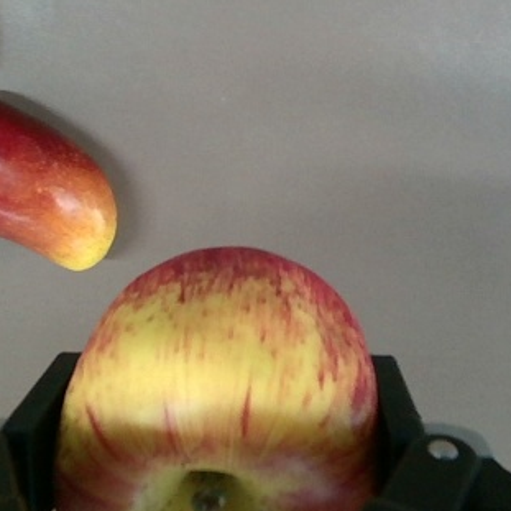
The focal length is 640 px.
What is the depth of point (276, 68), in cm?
38.1
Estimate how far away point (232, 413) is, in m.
0.11
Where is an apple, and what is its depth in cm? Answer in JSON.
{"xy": [217, 424], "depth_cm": 11.2}
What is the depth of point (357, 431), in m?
0.12
